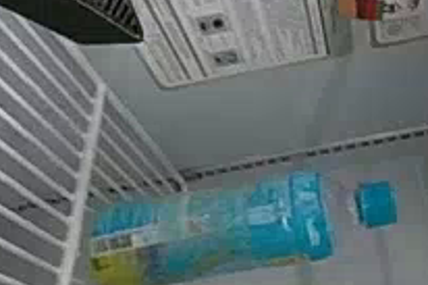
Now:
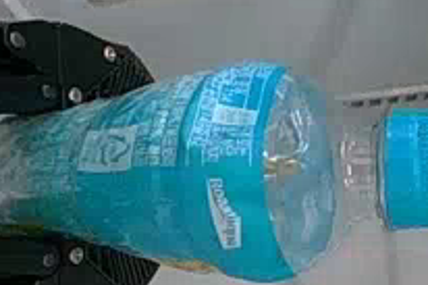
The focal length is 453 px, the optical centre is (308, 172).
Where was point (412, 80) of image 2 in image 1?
[392, 126]
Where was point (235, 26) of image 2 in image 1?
[261, 98]
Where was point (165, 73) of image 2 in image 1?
[208, 133]
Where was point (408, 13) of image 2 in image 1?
[383, 81]
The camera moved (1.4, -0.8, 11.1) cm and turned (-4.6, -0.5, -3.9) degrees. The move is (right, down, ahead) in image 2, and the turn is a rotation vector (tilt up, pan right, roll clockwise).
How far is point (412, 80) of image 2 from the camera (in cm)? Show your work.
Same point in image 1: (392, 126)
Lens distortion: small
Without the rotation = (392, 126) rotated by (4.6, 0.5, 3.9) degrees = (401, 95)
Parallax in y = 95 − 80 = 15 px
Pixels from centre = 95 − 172 = -77 px
Depth = (focal length × move down − pixels from centre × move ahead) ÷ parallax = (453 × (-0.8) − (-77) × 11.1) ÷ 15 = (-362.4 − (-854.7)) ÷ 15 = 492.3 ÷ 15 = 32.8 cm
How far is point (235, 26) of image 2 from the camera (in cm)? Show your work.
Same point in image 1: (261, 98)
Lens distortion: small
Without the rotation = (261, 98) rotated by (4.6, 0.5, 3.9) degrees = (271, 57)
Parallax in x = 271 − 235 = 36 px
Pixels from centre = 271 − 308 = -37 px
Depth = (focal length × move right − pixels from centre × move ahead) ÷ parallax = (453 × 1.4 − (-37) × 11.1) ÷ 36 = (634.2 − (-410.7)) ÷ 36 = 1044.9 ÷ 36 = 29.0 cm
